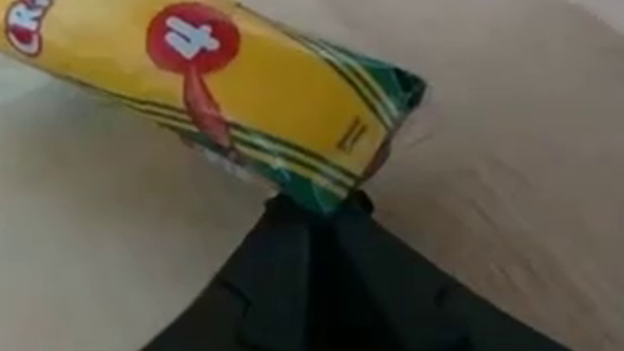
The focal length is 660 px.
- What is the depth value of the spot at pixel x=316, y=144?
- 3.9 inches
- Would you say the spot at pixel x=305, y=25 lies more than 3.8 inches from where the camera is? Return a boolean.
- true
- Measure how far the spot at pixel x=540, y=245 and the spot at pixel x=305, y=25 are from each other.
- 2.7 inches
- What's the camera depth reading for the spot at pixel x=366, y=245?
- 3.4 inches
- Give the depth of the spot at pixel x=540, y=245 relative to the camera.
- 4.3 inches
- The spot at pixel x=586, y=267 and the spot at pixel x=257, y=172: distance?
- 2.1 inches
- Need depth of the spot at pixel x=586, y=267 from the camera.
- 4.2 inches
- What's the depth to the spot at pixel x=39, y=35?
- 3.9 inches
